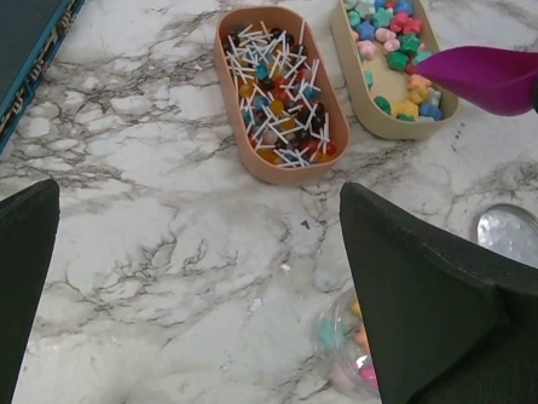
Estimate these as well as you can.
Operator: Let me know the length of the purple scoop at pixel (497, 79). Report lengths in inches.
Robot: 3.8 inches
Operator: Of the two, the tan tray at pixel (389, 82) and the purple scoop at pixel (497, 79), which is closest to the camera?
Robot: The purple scoop
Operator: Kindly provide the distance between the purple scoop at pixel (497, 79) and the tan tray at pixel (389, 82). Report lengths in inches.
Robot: 6.0 inches
